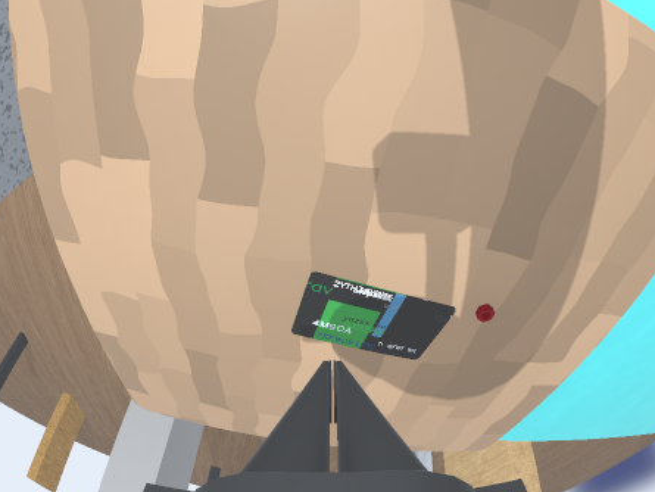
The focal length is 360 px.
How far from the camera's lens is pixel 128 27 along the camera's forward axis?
0.113 meters

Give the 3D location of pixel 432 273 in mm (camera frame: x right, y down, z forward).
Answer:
(54, 14, 180)

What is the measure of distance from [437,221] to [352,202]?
0.041 meters

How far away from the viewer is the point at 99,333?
0.244m

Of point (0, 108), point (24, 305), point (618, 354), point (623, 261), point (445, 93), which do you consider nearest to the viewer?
point (445, 93)

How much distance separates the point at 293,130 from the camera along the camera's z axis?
0.140 m

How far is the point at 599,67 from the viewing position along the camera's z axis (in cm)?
10.6

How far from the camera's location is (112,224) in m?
0.176

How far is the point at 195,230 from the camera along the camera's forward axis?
17.4 cm

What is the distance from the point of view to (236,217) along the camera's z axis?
168mm

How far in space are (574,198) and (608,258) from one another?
56mm

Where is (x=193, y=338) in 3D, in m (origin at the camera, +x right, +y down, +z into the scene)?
(-0.093, 0.063, 0.231)

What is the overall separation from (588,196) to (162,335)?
27.6cm

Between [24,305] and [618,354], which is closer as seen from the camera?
[618,354]

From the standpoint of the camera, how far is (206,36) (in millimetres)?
117

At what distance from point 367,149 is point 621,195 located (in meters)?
0.134
